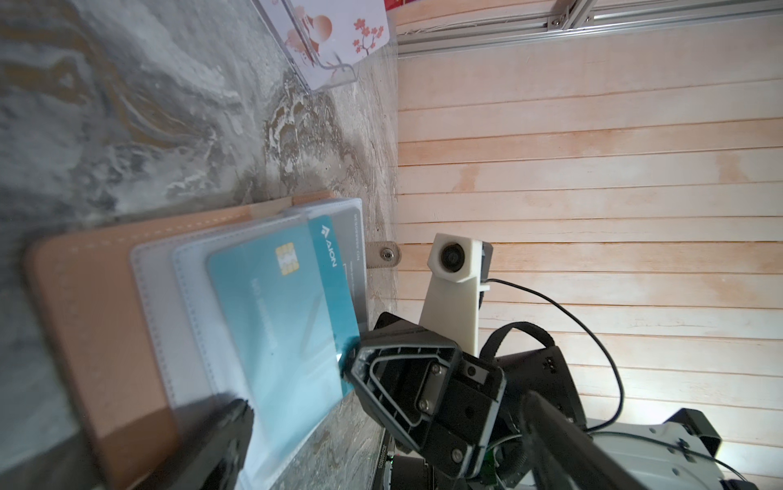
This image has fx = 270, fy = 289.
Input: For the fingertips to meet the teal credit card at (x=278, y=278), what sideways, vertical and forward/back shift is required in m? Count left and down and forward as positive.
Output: 0.04, -0.03, 0.03
